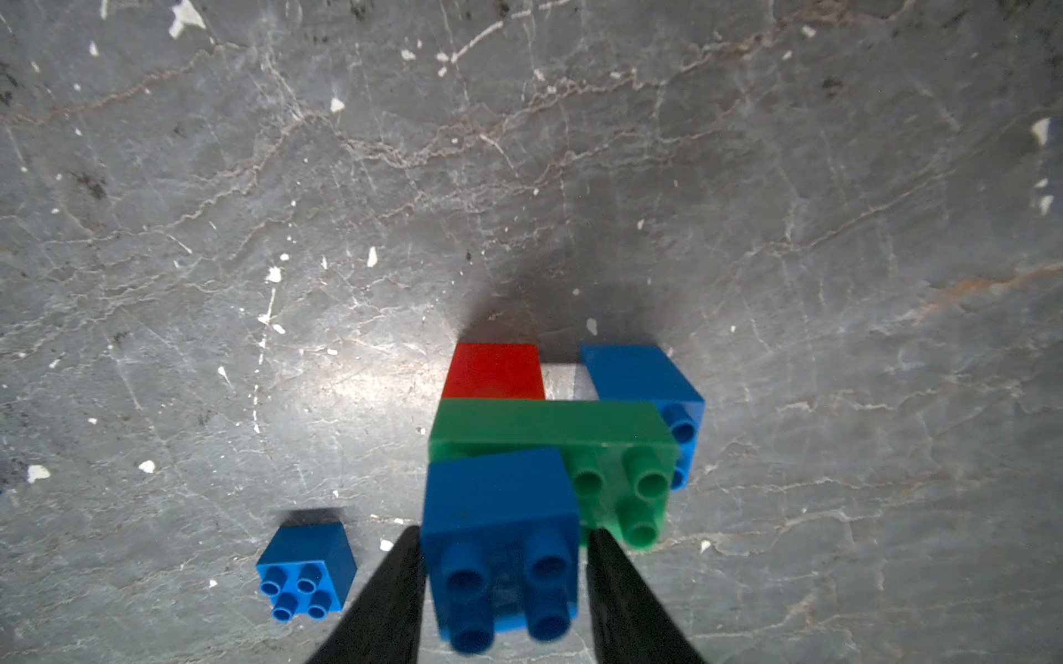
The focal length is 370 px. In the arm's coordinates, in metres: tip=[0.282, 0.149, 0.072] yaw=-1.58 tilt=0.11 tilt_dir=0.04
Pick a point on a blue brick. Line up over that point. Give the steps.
Blue brick: pixel (308, 568)
Where the gripper would land: (514, 545)
Error right in the picture: about -0.091 m
Error up in the picture: about -0.069 m
Picture right, in the arm's axes = (cos(yaw), sin(yaw)) = (cos(-1.58), sin(-1.58)) = (-0.009, -1.000)
Picture up, in the arm's axes = (-sin(yaw), cos(yaw)) = (1.000, -0.009)
Move = error right * picture right + error up * picture up = -0.091 * (-0.009, -1.000) + (-0.069) * (1.000, -0.009) = (-0.068, 0.092) m
New position = tip + move = (0.282, 0.149) + (-0.068, 0.092) = (0.214, 0.241) m
Distance to move = sqrt((-0.068)^2 + 0.092^2) = 0.114 m
Lined up before the move (within 0.02 m)? 0.114 >= 0.02, so no
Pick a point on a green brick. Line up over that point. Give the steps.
Green brick: pixel (614, 441)
Where the gripper would land: (514, 545)
Error right in the picture: about 0.024 m
Error up in the picture: about 0.026 m
Picture right, in the arm's axes = (cos(yaw), sin(yaw)) = (cos(-1.58), sin(-1.58)) = (-0.009, -1.000)
Picture up, in the arm's axes = (-sin(yaw), cos(yaw)) = (1.000, -0.009)
Move = error right * picture right + error up * picture up = 0.024 * (-0.009, -1.000) + 0.026 * (1.000, -0.009) = (0.026, -0.024) m
New position = tip + move = (0.282, 0.149) + (0.026, -0.024) = (0.308, 0.125) m
Distance to move = sqrt(0.026^2 + (-0.024)^2) = 0.035 m
Lined up before the move (within 0.02 m)? 0.035 >= 0.02, so no
